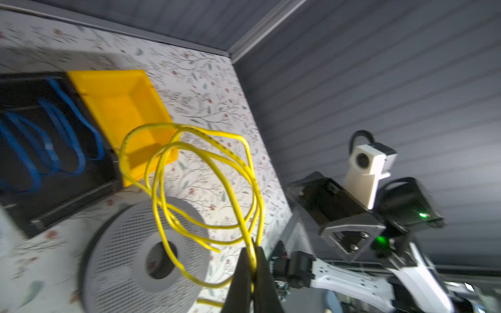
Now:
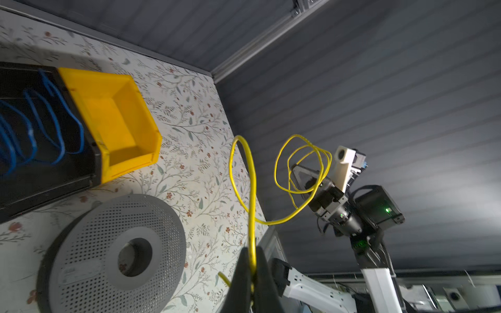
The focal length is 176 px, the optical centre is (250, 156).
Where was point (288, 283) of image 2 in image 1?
[312, 276]
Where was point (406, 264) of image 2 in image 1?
[448, 259]
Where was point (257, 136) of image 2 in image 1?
[279, 120]
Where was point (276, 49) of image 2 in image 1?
[300, 17]
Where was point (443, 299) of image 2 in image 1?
[492, 299]
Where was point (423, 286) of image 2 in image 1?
[468, 285]
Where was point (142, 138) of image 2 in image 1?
[160, 135]
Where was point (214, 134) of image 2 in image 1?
[234, 121]
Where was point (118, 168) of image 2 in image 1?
[139, 170]
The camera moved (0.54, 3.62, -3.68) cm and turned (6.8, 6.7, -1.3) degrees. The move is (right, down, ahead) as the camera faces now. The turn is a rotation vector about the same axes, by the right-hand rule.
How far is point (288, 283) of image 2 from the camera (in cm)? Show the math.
In image 1: (312, 276)
Lens distortion: small, but non-square pixels can throw off triangulation
Depth by eye: about 50.5 cm
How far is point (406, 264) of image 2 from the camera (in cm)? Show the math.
In image 1: (448, 259)
Lens distortion: small, but non-square pixels can throw off triangulation
Depth by eye: about 66.6 cm
